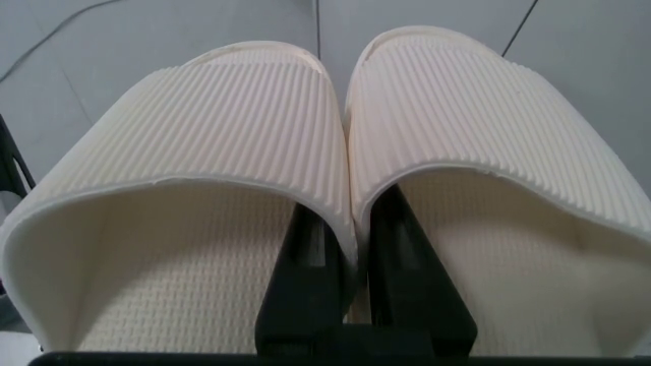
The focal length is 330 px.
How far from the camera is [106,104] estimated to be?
2.911 ft

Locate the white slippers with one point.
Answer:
[244,132]

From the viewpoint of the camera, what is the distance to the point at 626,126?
0.394 meters
